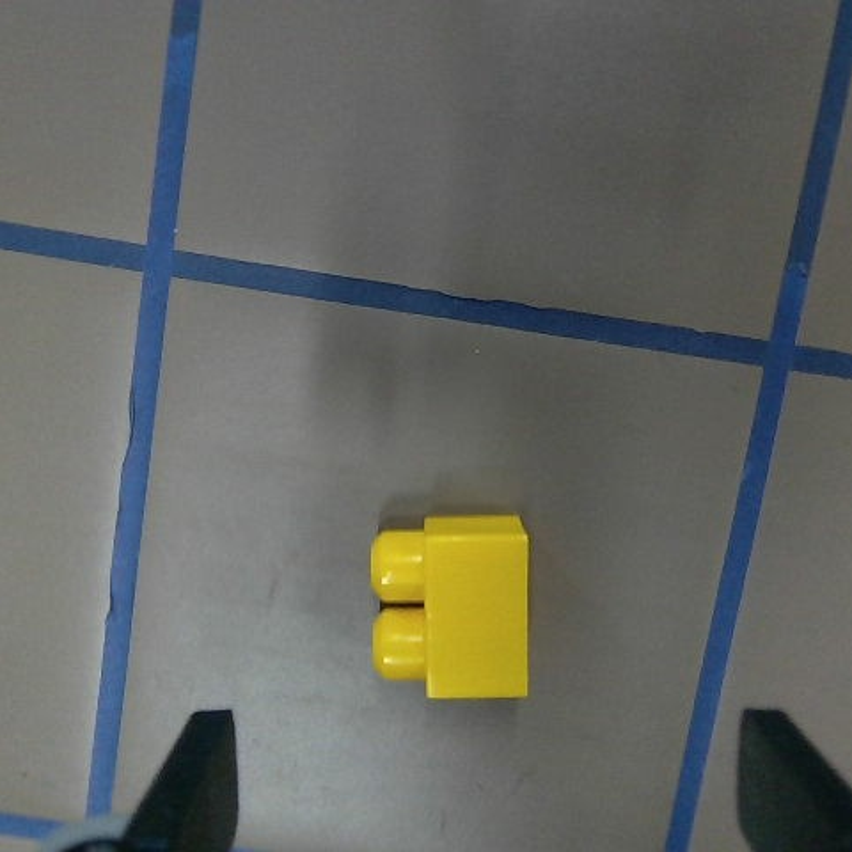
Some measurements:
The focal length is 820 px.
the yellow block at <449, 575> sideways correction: left by 6 millimeters
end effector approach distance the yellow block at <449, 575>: 132 millimeters
